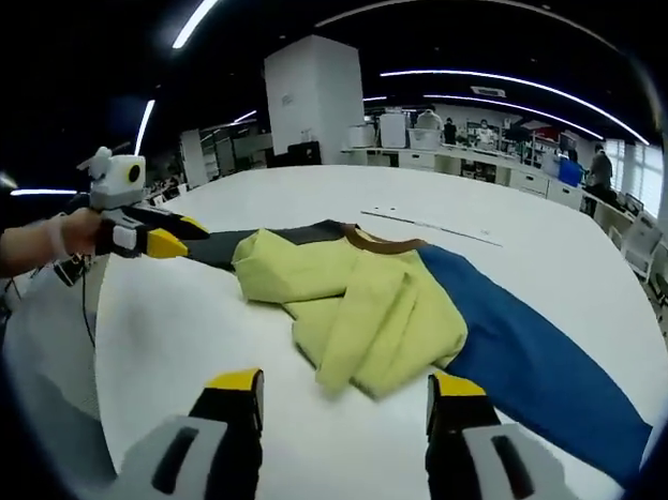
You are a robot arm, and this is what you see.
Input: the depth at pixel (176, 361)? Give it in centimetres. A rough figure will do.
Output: 17 centimetres.
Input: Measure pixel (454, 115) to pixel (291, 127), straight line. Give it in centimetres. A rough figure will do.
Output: Roughly 462 centimetres in a straight line.
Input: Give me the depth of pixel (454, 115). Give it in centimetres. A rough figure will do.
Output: 459 centimetres, roughly.
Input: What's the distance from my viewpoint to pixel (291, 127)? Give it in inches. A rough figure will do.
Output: 105 inches from the camera.
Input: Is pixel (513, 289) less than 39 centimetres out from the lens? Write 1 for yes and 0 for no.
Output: 1
